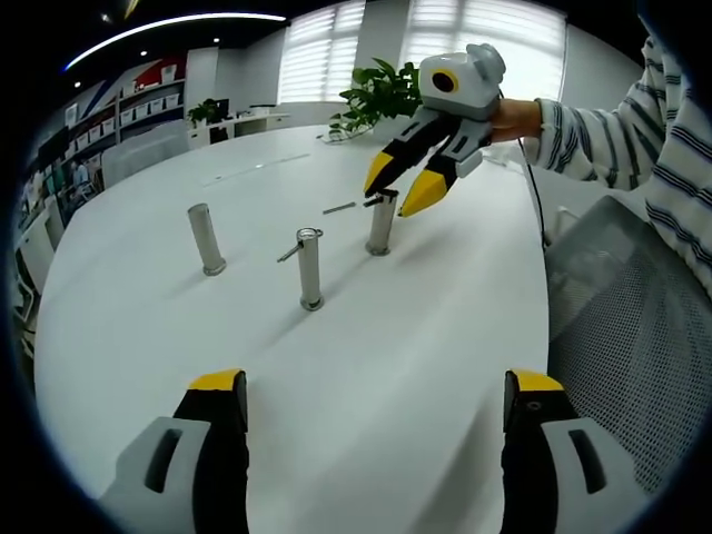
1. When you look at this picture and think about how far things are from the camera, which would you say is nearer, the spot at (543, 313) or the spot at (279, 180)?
the spot at (543, 313)
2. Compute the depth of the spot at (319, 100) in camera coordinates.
about 2.749 m
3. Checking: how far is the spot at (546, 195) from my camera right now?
about 1.787 m
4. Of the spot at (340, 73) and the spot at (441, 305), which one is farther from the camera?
the spot at (340, 73)
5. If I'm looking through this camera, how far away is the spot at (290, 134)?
about 0.872 m
